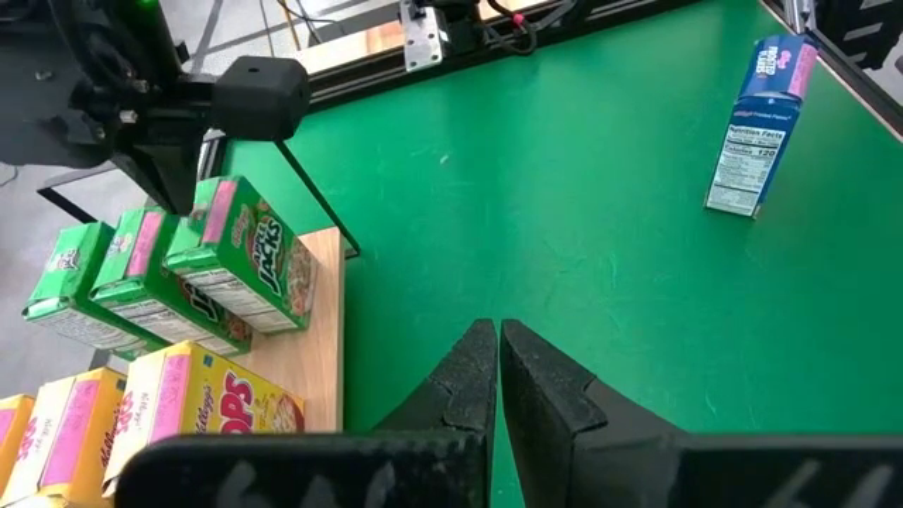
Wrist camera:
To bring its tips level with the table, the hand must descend 26.4 cm.
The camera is 36.5 cm above the table.
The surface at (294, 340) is 4.4 cm above the table.
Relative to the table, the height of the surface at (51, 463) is 16.9 cm.
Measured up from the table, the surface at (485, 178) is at 0.0 cm.
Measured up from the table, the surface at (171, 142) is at 23.1 cm.
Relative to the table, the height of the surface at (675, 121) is 0.0 cm.
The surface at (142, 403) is 17.0 cm above the table.
